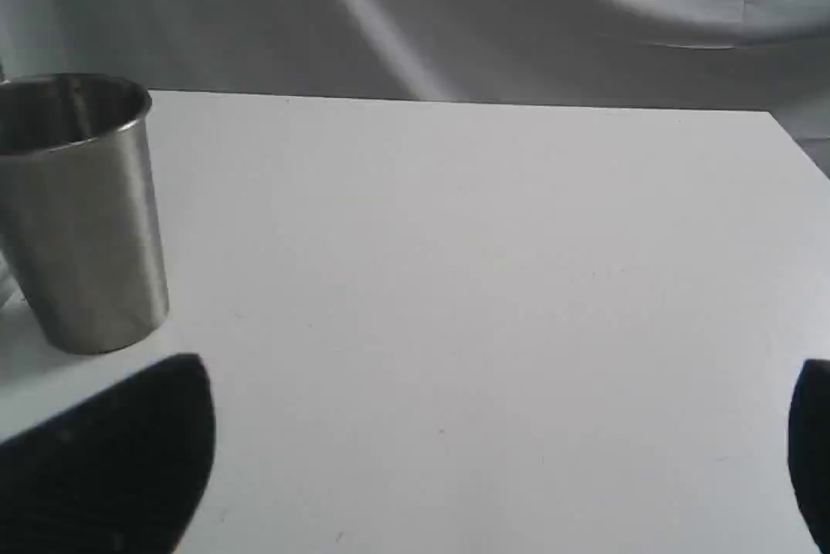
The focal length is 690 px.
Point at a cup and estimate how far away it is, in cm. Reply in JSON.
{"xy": [80, 241], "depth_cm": 29.0}
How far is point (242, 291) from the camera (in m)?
0.373
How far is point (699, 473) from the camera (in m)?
0.301
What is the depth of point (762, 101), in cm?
90.2
